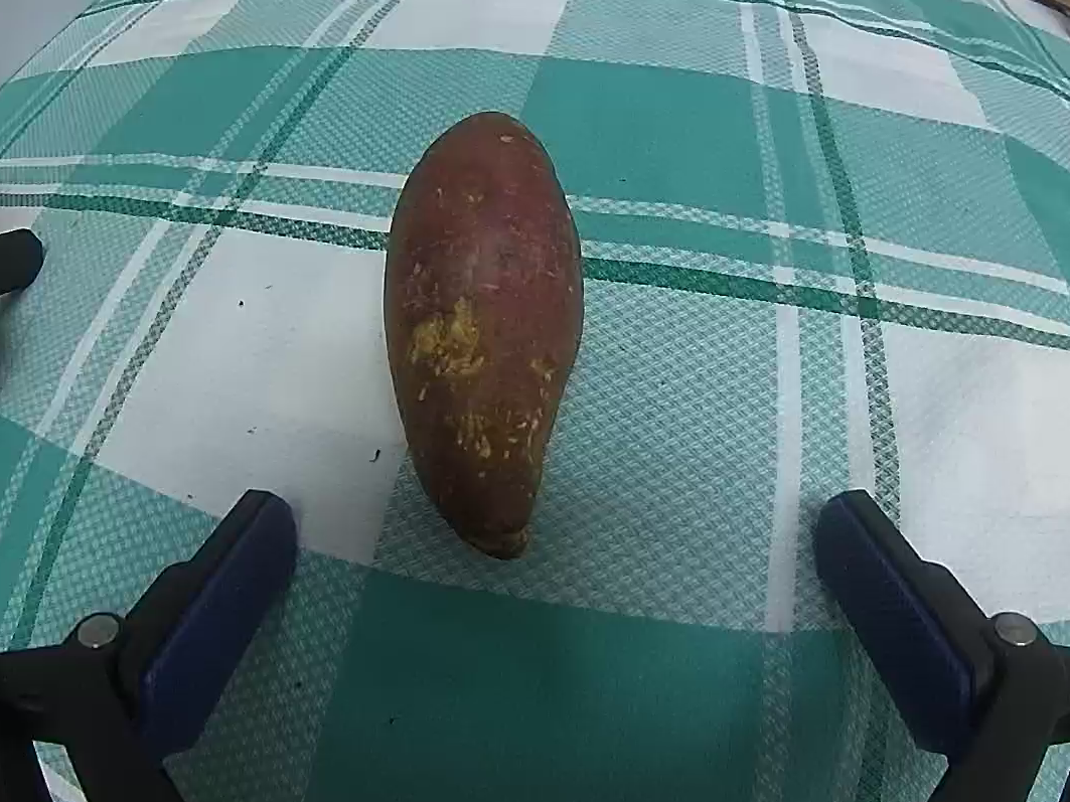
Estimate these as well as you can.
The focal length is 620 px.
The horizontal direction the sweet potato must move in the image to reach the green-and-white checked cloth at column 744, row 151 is right.
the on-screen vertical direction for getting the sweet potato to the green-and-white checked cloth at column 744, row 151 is up
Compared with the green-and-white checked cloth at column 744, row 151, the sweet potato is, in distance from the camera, closer.
